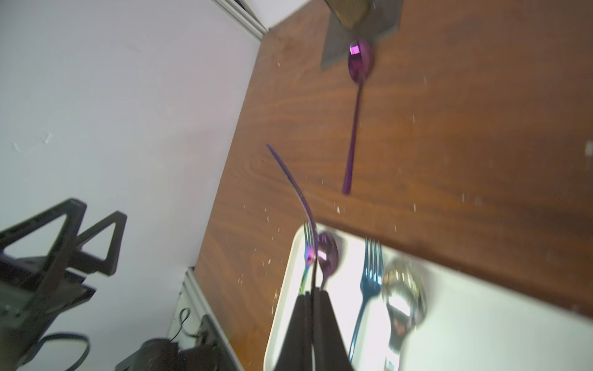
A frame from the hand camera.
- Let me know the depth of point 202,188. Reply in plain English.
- Relative to the camera, point 202,188 sits at a depth of 64.4 cm.
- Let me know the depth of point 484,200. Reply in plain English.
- Relative to the camera, point 484,200 sits at a depth of 17.4 cm.
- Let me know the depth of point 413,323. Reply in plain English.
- Relative to the camera, point 413,323 sits at a depth of 18.5 cm.
